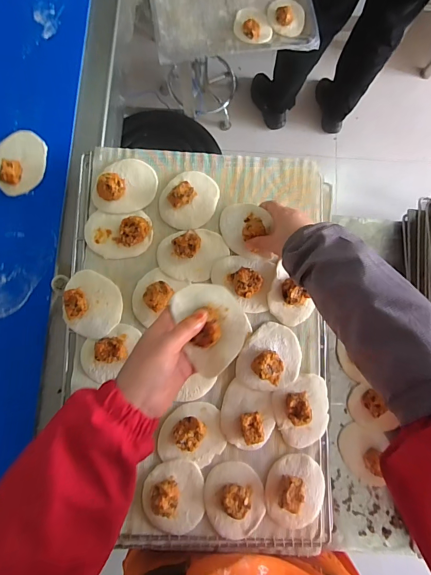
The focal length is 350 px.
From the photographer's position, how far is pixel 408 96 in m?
1.451

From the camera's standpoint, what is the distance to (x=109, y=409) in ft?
1.043

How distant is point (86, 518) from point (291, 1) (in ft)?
3.694

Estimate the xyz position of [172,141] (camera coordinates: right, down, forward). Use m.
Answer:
(-0.102, -0.345, 0.823)

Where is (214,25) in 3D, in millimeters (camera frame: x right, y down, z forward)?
(-3, -654, 866)

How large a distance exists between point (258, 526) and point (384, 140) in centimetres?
154.3

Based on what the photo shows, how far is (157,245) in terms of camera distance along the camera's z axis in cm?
55.9

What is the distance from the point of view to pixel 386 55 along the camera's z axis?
3.780 feet

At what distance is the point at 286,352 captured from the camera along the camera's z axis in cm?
54.2

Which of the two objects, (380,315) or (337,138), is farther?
(337,138)

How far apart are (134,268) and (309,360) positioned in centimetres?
31.4

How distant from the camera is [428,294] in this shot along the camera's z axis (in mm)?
602

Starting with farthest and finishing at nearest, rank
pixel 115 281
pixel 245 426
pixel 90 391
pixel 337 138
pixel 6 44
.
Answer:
pixel 337 138 > pixel 6 44 > pixel 115 281 > pixel 245 426 > pixel 90 391

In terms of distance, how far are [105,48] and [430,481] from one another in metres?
0.805

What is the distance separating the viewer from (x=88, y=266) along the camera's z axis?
1.830ft

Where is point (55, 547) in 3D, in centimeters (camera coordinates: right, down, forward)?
(-13.4, 21.8, 29.2)

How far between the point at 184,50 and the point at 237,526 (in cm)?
99.3

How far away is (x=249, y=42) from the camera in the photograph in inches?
33.52

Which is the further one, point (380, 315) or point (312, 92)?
point (312, 92)

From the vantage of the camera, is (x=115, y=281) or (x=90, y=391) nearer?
(x=90, y=391)

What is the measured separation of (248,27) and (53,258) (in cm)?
72.6

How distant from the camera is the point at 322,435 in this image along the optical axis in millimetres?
550

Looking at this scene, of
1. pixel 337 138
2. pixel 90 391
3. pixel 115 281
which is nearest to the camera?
pixel 90 391
